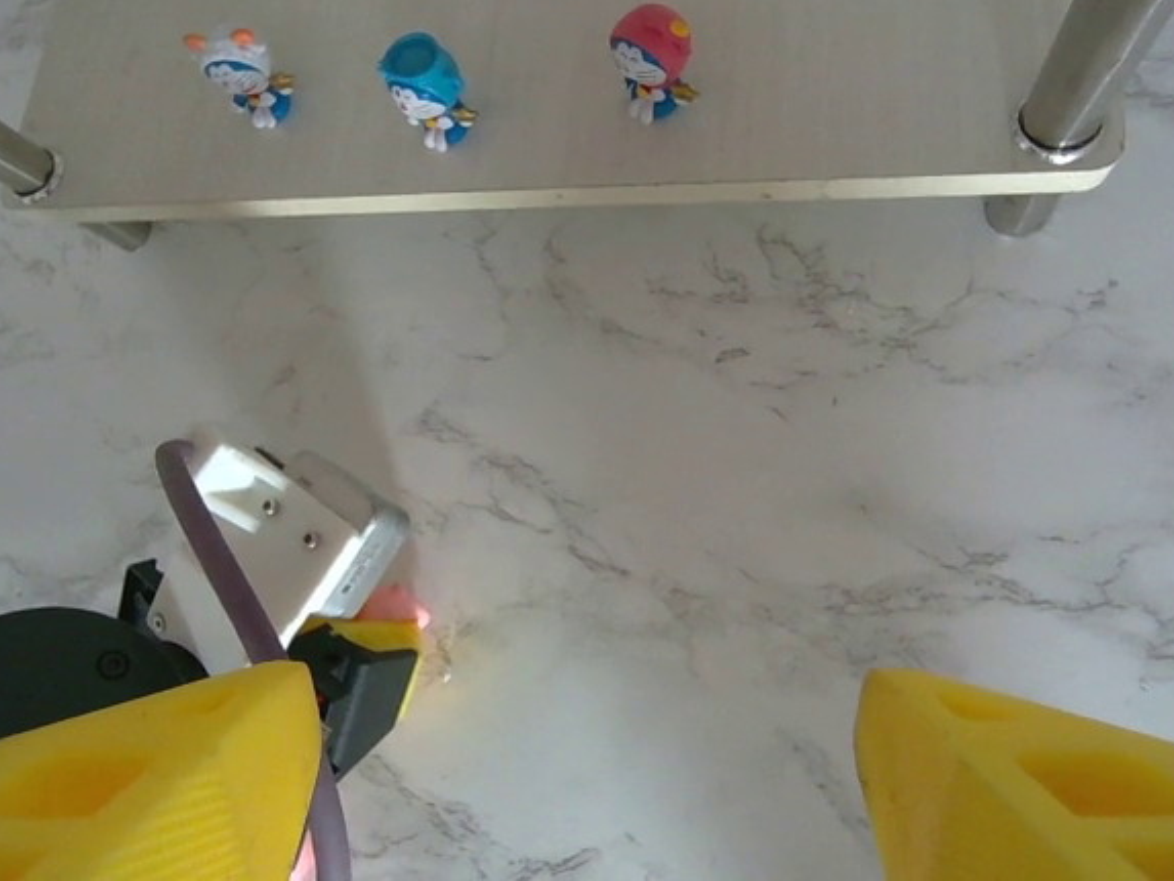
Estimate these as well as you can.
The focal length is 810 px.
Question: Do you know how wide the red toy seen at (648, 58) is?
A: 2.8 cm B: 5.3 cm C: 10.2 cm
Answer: A: 2.8 cm

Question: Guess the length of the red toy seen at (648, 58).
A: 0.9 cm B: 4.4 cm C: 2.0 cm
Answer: B: 4.4 cm

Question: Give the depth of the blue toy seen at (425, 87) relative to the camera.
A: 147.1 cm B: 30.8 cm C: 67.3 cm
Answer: B: 30.8 cm

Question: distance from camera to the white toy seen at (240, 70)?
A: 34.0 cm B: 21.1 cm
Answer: A: 34.0 cm

